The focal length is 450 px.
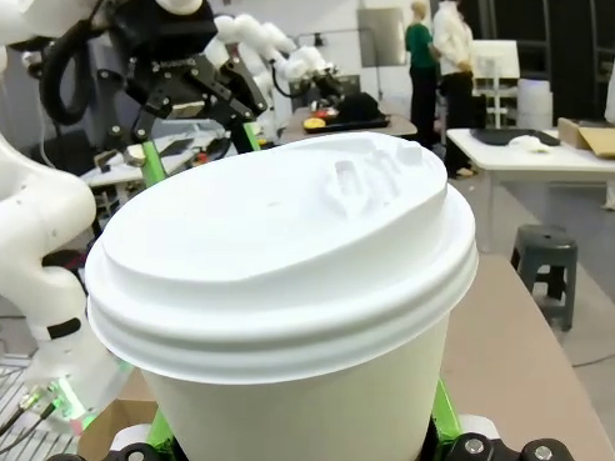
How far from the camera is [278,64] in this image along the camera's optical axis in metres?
2.070

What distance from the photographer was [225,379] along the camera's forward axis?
6.5 cm

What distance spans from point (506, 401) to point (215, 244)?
1.654 ft

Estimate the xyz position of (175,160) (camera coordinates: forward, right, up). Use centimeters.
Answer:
(224.0, -66.5, 36.3)

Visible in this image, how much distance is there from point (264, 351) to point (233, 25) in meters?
2.034

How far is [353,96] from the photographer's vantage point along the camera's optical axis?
78.68 inches

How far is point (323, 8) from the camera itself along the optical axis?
5.224 meters

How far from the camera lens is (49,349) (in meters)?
0.649

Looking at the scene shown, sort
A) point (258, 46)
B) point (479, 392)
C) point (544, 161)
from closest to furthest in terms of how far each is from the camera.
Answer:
1. point (479, 392)
2. point (544, 161)
3. point (258, 46)

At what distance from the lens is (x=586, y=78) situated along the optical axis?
517.6 centimetres

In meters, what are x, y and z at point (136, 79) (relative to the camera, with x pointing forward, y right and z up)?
(0.319, -0.128, 0.117)

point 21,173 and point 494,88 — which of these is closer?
point 21,173

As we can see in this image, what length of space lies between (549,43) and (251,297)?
21.215 ft

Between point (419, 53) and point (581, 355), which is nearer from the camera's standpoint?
point (581, 355)

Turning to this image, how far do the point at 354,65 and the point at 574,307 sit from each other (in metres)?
4.288

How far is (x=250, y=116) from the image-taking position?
38.8 centimetres

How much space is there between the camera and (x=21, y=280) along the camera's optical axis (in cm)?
58.6

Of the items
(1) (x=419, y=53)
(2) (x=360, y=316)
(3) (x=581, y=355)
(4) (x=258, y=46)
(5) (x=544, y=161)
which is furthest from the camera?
(1) (x=419, y=53)

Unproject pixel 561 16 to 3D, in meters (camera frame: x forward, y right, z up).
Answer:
(4.919, 3.367, 2.885)

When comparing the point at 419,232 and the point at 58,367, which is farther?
the point at 58,367

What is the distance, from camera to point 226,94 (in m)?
0.373

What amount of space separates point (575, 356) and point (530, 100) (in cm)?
303.9
